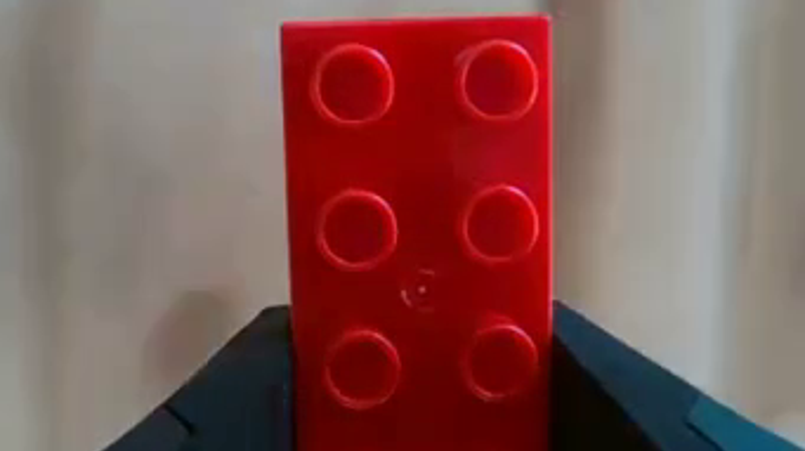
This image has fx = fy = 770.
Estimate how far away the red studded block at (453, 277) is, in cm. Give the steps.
Physical span: about 3.0 cm
Opposite edges: (291, 283), (548, 274)
Apparent span = sqrt((548 - 291)^2 + (283 - 274)^2) = 257 px
Depth = focal length * physical span / apparent span = 770 * 3.0 / 257 = 9.0 cm
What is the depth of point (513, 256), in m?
0.090
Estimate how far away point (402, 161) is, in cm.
8.9
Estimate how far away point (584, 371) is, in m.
0.083
